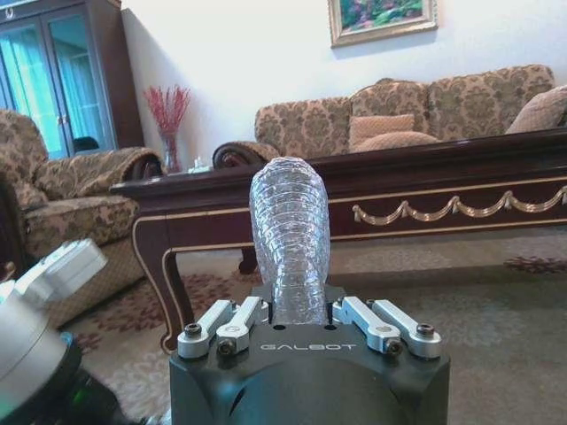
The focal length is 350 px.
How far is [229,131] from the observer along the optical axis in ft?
10.10

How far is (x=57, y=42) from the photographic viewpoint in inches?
113.69

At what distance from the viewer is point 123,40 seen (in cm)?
309.2

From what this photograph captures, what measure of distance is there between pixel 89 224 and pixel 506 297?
1472mm

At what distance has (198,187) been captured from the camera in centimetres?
88.9

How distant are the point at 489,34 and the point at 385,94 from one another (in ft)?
2.98

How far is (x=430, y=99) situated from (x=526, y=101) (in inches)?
23.34

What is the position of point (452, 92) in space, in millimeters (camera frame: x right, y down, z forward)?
(1203, -853, 2390)

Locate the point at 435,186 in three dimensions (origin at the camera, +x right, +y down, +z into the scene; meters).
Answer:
(0.357, -0.066, 0.788)

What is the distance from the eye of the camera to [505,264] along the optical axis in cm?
139.0

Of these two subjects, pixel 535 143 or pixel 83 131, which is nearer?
pixel 535 143

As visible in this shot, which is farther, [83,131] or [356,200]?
[83,131]

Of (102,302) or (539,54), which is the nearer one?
(102,302)

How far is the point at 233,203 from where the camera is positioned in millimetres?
892

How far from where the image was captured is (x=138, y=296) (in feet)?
5.12

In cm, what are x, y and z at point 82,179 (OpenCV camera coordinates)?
(-97.6, -17.9, 171.9)

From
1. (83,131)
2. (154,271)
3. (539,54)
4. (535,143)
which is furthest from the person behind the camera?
(83,131)

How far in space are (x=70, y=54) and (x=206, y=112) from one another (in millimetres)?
1211

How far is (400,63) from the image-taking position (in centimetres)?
271.1

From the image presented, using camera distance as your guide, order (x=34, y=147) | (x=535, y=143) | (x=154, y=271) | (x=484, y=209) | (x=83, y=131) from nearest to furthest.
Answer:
(x=535, y=143) < (x=484, y=209) < (x=154, y=271) < (x=34, y=147) < (x=83, y=131)

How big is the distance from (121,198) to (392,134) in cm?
152.4

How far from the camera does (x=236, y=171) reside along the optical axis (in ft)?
2.79

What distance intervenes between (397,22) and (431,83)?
603 millimetres
